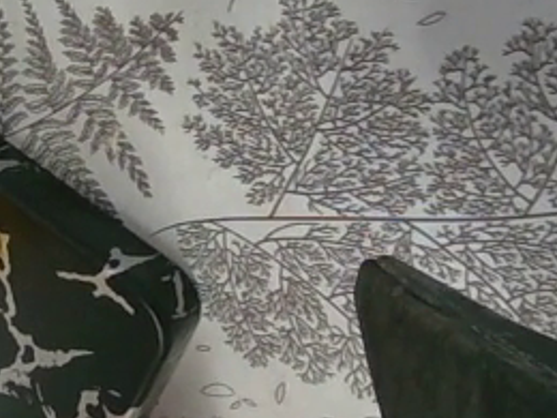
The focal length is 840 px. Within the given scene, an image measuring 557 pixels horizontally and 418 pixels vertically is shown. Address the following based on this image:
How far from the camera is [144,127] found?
9.01 inches

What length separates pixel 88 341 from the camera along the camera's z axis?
24.1 cm

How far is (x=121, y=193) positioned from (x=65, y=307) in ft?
0.12

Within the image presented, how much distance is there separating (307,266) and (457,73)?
64 millimetres

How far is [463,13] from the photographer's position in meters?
0.18

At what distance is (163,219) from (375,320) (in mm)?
106

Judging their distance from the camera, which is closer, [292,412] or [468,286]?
[468,286]

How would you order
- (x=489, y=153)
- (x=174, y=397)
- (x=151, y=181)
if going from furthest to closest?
1. (x=174, y=397)
2. (x=151, y=181)
3. (x=489, y=153)

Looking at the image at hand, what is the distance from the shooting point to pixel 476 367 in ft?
0.35

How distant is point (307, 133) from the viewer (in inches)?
8.27

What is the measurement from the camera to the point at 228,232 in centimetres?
23.1

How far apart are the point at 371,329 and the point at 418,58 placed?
7.1cm

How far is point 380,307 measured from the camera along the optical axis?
143 mm

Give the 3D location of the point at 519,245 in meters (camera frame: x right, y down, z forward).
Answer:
(0.053, 0.008, 0.200)

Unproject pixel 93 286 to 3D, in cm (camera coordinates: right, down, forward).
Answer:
(-5.2, 2.2, 23.2)

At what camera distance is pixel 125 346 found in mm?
235

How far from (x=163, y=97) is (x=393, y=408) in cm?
11.5

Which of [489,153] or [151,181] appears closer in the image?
[489,153]

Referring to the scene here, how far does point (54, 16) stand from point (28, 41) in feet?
0.04

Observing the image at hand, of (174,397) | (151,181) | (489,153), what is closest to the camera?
(489,153)

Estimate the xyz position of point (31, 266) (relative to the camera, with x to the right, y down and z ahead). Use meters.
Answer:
(-0.072, 0.017, 0.240)

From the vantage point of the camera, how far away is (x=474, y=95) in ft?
0.63
